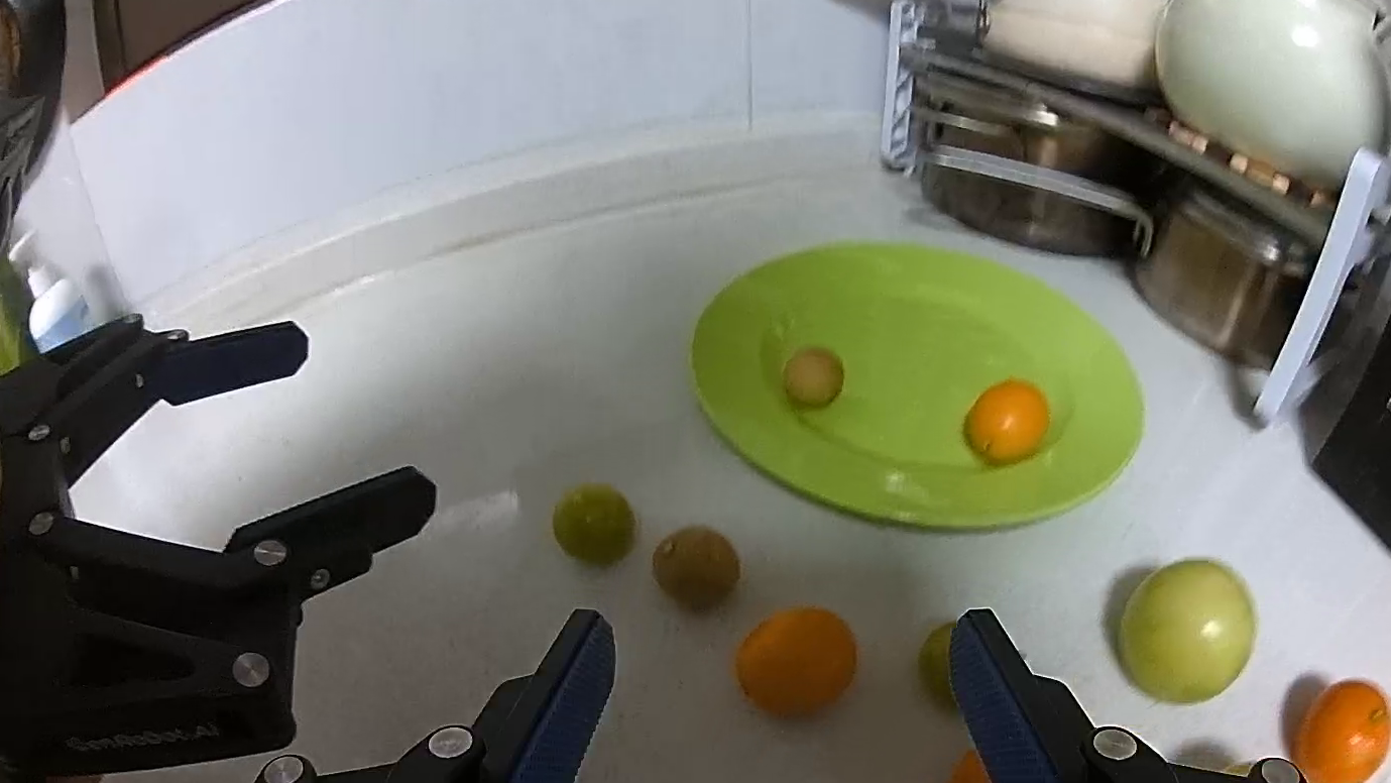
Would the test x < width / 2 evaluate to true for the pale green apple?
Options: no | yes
no
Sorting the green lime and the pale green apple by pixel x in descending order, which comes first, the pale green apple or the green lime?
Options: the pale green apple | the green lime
the pale green apple
